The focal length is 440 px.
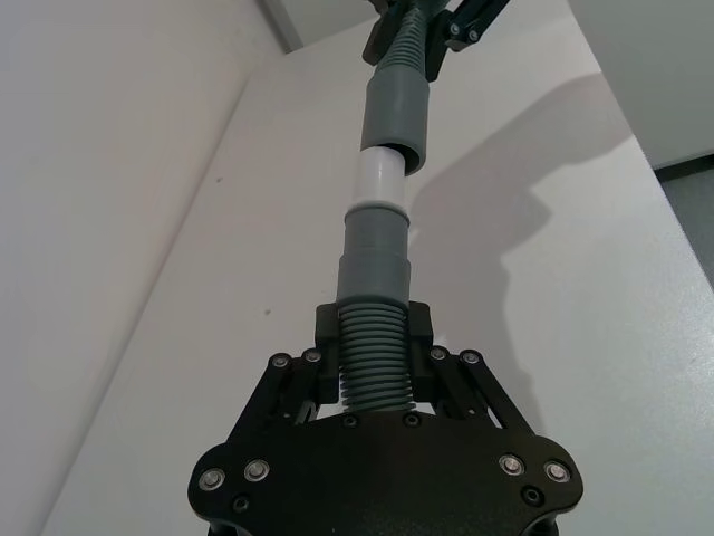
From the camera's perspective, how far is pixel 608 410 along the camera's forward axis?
0.860ft

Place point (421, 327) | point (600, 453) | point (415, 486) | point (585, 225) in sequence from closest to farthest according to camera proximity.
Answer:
point (415, 486) → point (421, 327) → point (600, 453) → point (585, 225)

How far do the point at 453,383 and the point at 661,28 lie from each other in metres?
1.207

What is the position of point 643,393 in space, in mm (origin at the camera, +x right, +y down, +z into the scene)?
(173, 74, 261)

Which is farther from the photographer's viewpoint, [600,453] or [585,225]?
[585,225]

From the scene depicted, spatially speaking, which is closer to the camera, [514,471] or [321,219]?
[514,471]

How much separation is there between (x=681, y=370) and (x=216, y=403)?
33.3 centimetres

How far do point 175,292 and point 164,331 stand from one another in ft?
0.168

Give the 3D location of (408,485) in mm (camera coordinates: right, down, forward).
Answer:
(13, 52, 105)

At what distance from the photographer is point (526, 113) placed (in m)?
0.467

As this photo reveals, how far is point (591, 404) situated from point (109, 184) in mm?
515

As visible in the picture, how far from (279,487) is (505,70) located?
22.00 inches

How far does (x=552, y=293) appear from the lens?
0.325 metres

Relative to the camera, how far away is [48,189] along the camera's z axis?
428 millimetres

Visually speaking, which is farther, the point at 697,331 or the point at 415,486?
the point at 697,331

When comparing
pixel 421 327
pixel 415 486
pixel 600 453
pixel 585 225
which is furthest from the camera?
pixel 585 225

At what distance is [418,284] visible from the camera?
1.227 ft

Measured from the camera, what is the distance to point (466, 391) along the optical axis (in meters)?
0.143

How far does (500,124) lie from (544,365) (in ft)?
0.939

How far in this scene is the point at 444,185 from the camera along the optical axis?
0.441 metres

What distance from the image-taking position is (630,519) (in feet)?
0.737

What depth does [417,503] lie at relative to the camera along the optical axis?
101mm

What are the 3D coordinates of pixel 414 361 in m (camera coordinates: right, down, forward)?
(0.021, 0.033, 0.157)
